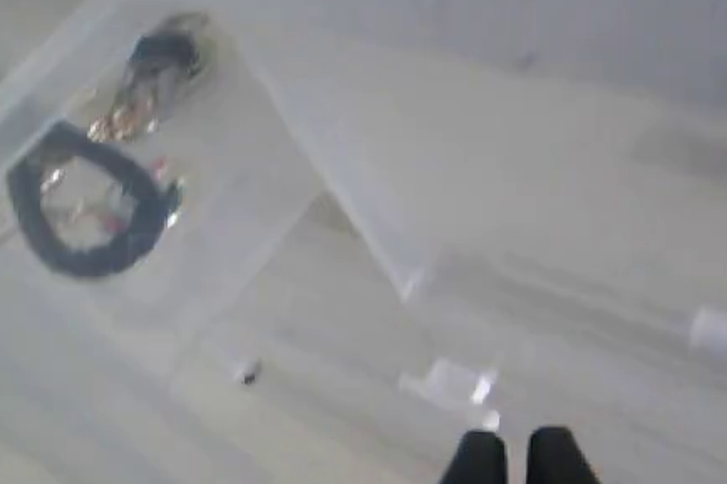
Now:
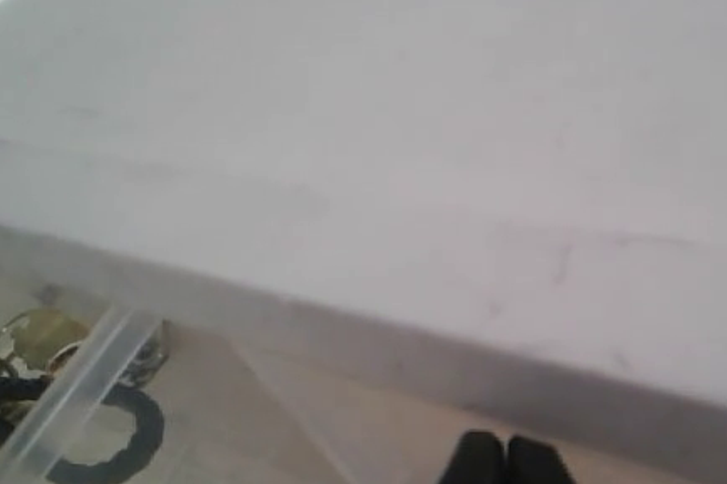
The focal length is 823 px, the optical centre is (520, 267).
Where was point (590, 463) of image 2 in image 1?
[669, 157]
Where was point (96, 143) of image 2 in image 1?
out of view
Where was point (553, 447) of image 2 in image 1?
on the gripper
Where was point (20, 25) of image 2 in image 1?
out of view
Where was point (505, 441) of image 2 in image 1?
on the gripper
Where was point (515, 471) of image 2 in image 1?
on the gripper
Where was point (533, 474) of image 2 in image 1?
on the gripper
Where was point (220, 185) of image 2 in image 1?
out of view
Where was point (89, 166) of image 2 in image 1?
out of view
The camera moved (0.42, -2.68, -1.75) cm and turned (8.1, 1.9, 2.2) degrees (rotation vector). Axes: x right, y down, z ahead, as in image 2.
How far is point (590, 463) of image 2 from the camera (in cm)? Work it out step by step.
Same point in image 1: (669, 157)
Lens distortion: small
With the camera's turn undone = (669, 157) rotated by (-8.1, -1.9, -2.2) degrees = (638, 269)
Parallax in y = 269 − 463 = -194 px
Pixels from centre = 269 − 267 = 2 px
Depth = (focal length × move down − pixels from centre × move ahead) / parallax = (823 × (-2.68) − 2 × (-1.75)) / (-194) = (-2205.64 − (-3.5)) / (-194) = -2202.14 / (-194) = 11.4 cm
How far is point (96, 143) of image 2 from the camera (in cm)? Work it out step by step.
Same point in image 1: out of view, so can't triangulate
Depth ≈ 16.5 cm
